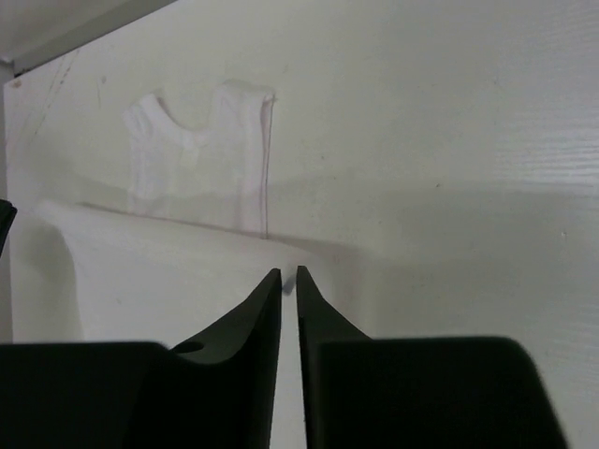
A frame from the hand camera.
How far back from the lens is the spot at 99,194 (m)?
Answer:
about 0.410 meters
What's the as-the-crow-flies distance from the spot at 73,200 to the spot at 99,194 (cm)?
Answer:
about 6.6 centimeters
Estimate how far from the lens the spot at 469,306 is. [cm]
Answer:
about 19.4 centimeters
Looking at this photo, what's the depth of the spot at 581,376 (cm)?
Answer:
about 16.7 centimeters
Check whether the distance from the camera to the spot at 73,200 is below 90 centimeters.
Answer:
yes
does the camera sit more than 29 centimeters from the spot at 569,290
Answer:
no
